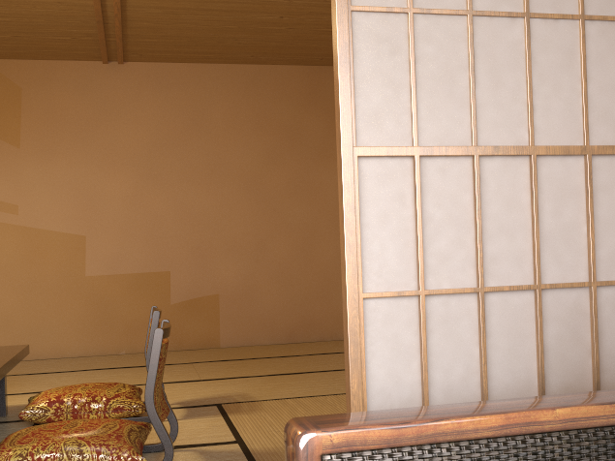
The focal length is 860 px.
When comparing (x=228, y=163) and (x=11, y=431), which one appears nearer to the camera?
(x=11, y=431)

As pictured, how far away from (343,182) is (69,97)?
6134 mm

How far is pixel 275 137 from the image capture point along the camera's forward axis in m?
7.75

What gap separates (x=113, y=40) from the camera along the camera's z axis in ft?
22.2

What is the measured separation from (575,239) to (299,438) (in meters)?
1.88

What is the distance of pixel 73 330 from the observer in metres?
7.36

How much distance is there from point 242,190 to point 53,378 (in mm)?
2432

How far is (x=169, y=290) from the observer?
753 cm

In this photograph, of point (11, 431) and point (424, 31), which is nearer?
point (424, 31)

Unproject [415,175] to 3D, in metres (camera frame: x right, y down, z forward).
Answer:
(0.22, -0.11, 1.78)

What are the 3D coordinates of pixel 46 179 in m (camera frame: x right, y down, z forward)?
(-2.18, -0.42, 7.36)

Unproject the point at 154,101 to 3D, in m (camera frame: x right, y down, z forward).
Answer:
(-1.32, -1.11, 7.56)

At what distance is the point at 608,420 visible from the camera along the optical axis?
1386 millimetres

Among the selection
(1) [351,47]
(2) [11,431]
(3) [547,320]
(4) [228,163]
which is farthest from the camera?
(4) [228,163]

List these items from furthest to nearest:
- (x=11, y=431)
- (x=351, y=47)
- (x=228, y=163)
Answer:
(x=228, y=163)
(x=11, y=431)
(x=351, y=47)

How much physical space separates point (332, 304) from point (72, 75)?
9.82 ft

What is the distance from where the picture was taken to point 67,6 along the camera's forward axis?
5.87 m

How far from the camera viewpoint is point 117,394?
4.24 meters

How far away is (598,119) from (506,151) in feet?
5.06

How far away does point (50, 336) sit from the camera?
24.0 ft

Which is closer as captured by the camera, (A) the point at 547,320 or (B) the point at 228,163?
(A) the point at 547,320

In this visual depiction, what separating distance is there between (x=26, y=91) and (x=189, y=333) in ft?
8.01

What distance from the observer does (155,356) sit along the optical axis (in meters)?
3.14
